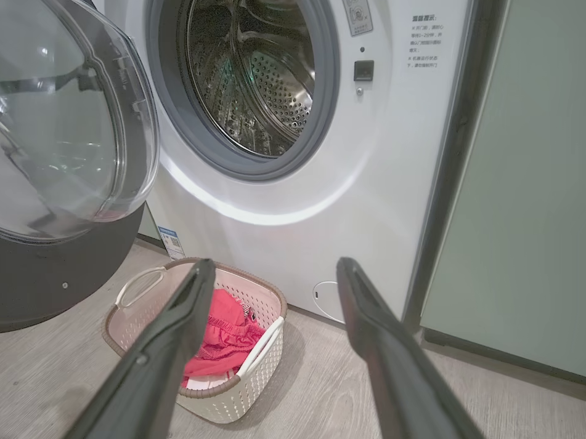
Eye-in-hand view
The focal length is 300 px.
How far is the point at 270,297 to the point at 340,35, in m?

That's roughly 0.420 m.

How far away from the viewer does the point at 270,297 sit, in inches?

22.0 in.

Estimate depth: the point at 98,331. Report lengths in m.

The point at 98,331 sits about 0.679 m away.

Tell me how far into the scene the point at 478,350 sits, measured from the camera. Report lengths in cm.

I'd estimate 54.1 cm.

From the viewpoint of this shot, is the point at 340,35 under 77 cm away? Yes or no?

Yes.

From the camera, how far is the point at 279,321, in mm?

It's about 474 mm away.

